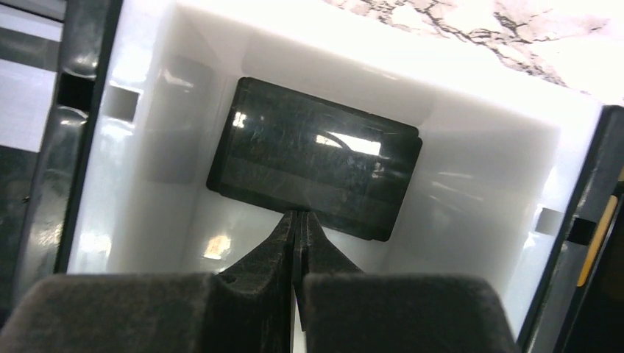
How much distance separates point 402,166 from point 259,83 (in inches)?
2.98

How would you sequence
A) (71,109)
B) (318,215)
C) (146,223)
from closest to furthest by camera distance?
(71,109) → (146,223) → (318,215)

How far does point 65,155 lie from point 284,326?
0.06 meters

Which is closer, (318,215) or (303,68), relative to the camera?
(303,68)

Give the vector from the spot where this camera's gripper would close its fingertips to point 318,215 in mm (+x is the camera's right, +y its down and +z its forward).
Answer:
(9, -1, 3)

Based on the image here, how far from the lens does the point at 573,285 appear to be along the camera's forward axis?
87mm

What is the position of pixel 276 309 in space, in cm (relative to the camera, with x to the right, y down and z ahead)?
(-0.8, 2.6, 6.4)

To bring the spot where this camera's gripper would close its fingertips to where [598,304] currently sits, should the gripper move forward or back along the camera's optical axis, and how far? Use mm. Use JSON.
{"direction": "forward", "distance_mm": 25}

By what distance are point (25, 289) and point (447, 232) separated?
12.5 cm

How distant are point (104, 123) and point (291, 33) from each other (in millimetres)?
47

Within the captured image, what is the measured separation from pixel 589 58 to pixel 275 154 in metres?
0.17

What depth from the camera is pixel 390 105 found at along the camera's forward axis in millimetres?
120

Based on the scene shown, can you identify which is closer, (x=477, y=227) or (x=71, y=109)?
(x=71, y=109)

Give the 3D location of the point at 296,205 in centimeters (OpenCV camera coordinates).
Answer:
(-0.8, 1.3, 15.0)

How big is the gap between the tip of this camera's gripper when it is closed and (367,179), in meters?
0.04

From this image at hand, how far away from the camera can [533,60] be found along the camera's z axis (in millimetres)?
161

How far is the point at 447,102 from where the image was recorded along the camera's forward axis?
0.307 feet

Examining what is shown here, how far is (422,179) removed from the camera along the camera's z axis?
147 millimetres

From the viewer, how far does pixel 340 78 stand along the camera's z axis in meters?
0.10

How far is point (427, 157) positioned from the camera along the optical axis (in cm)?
14.5

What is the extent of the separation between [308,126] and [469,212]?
0.246ft

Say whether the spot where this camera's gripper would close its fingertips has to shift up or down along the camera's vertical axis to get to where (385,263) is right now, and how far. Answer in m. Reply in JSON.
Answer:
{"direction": "down", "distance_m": 0.024}

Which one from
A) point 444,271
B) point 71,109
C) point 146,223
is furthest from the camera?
point 444,271

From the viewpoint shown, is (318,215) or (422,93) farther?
(318,215)

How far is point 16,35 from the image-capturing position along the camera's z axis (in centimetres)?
13.2

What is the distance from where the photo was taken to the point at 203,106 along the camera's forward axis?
0.11 m

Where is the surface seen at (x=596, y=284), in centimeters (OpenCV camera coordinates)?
(15.7, 5.9, 17.6)
